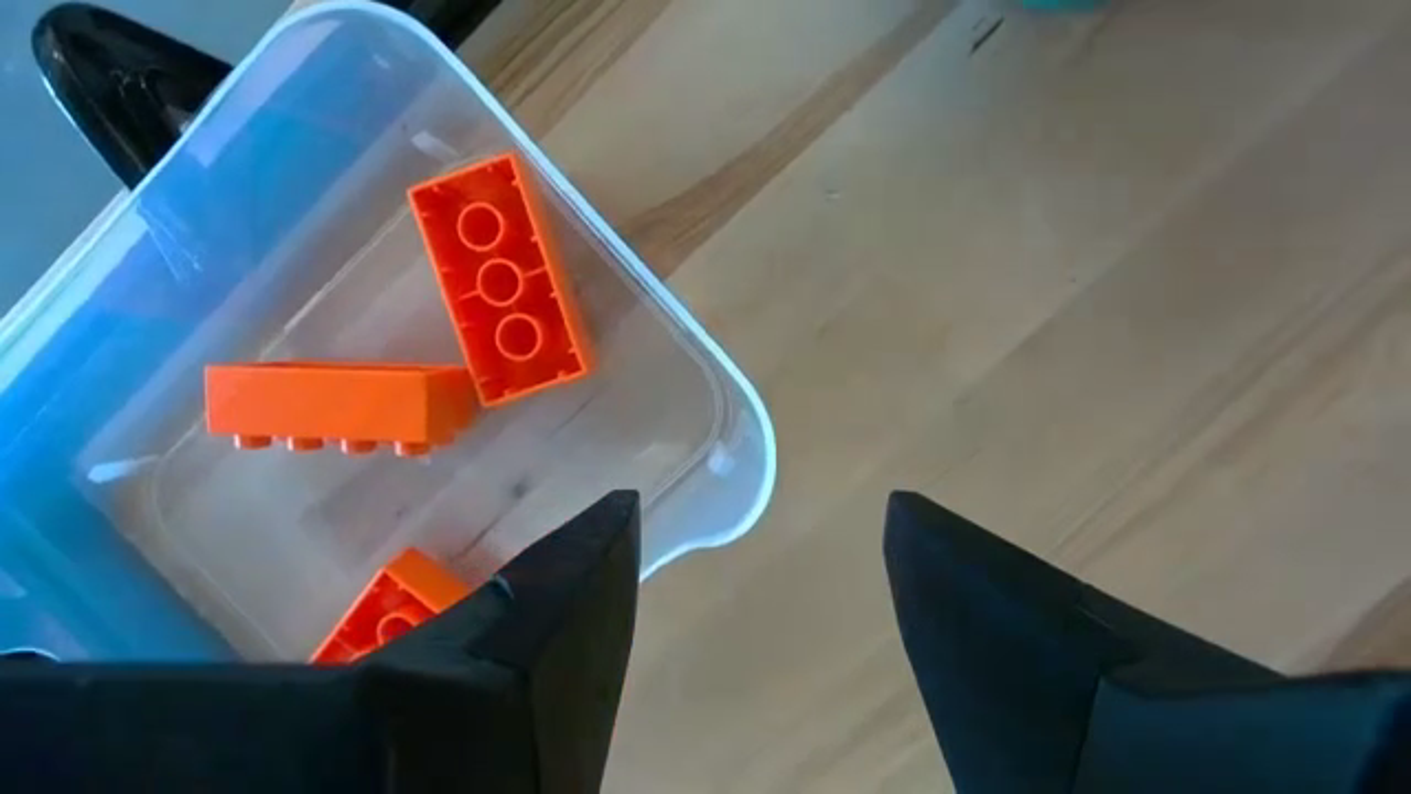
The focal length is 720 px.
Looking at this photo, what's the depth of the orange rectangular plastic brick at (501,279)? It's roughly 8.0 in from the lens.
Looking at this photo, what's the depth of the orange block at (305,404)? It's roughly 7.7 in from the lens.
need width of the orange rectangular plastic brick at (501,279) roughly 1.3 in
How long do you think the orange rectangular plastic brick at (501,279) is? It's about 2.5 in long.
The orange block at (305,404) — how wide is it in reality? It's about 0.9 in across.
